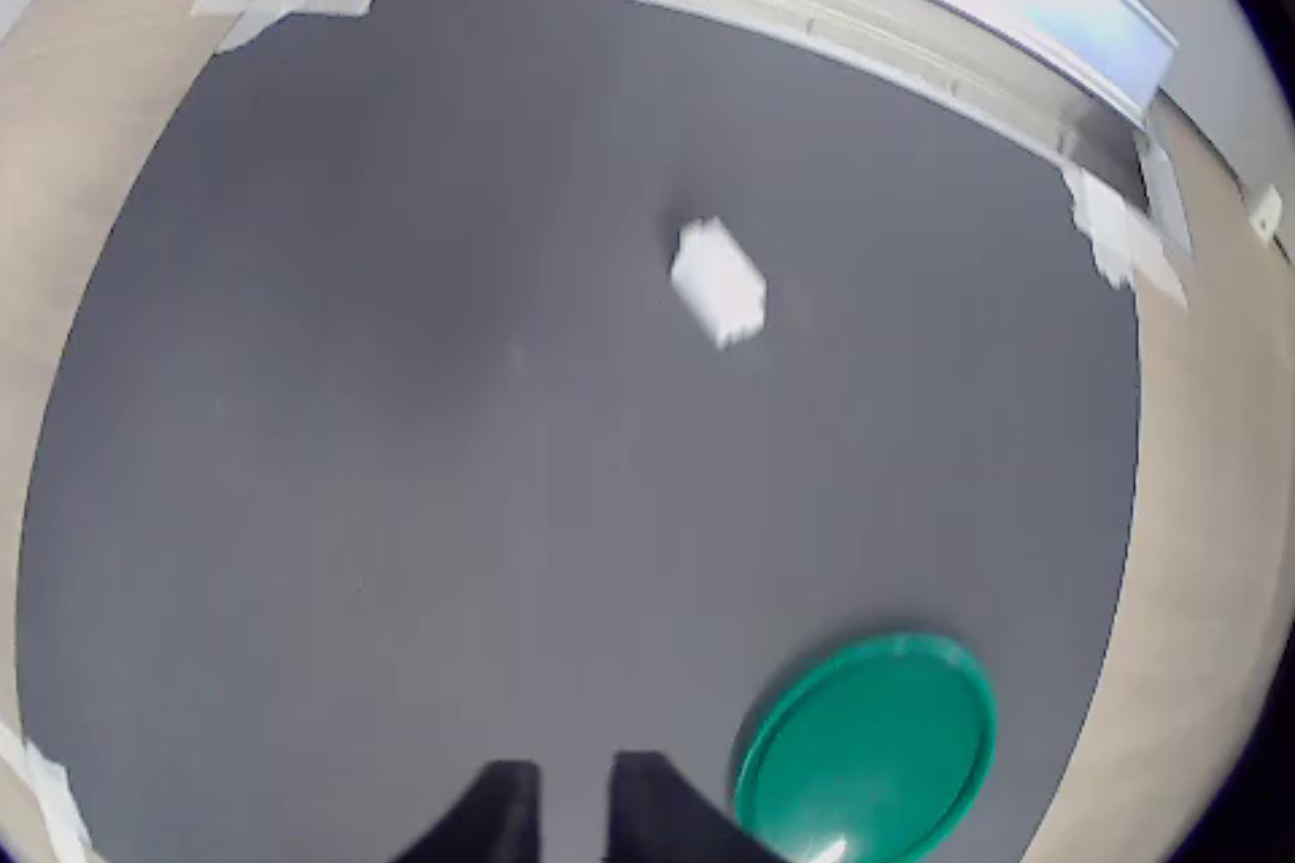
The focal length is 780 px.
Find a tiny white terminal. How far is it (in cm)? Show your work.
Pixel: (721, 279)
Edge pixels: (681, 231), (755, 334)
Span in the image = sqrt((755 - 681)^2 + (334 - 231)^2) = 127 px
True span: about 3.3 cm
Distance = focal length * true span / span in the image = 780 * 3.3 / 127 = 20.3 cm
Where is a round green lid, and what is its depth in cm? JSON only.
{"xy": [872, 756], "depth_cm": 17.7}
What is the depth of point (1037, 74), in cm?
29.7
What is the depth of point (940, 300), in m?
0.221
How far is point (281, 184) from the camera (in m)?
0.221
